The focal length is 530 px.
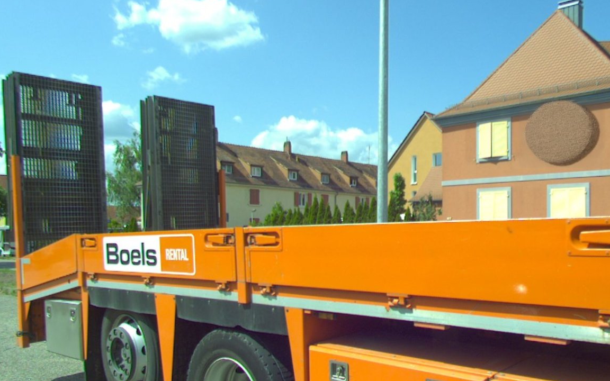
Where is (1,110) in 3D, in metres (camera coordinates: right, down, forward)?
(-3.18, -0.80, 5.93)

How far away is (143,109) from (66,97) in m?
1.00

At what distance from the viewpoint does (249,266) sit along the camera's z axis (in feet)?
9.53

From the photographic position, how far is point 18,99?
19.1 feet

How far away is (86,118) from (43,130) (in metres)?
0.46

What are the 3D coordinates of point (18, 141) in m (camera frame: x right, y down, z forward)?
(-2.93, -0.48, 5.76)

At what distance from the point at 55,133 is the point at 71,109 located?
0.33m

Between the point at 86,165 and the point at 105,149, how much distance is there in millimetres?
266

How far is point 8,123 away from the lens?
5.92 metres

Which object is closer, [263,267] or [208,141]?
[263,267]

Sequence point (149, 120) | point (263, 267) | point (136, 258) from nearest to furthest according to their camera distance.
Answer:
point (263, 267) → point (136, 258) → point (149, 120)

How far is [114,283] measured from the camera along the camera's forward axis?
4.17 metres

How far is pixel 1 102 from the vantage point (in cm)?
591

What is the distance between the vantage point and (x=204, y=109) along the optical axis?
288 inches

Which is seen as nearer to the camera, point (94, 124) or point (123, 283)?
point (123, 283)

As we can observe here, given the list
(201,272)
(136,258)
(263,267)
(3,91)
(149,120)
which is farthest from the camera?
(149,120)

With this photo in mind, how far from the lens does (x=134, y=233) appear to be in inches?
150

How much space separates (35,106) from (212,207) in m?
2.35

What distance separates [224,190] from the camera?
7.30m

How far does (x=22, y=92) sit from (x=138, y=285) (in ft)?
9.85

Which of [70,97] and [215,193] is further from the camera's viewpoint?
[215,193]

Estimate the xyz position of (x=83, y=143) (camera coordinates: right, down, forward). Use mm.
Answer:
(-2471, -497, 6206)

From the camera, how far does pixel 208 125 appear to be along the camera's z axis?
7354 mm
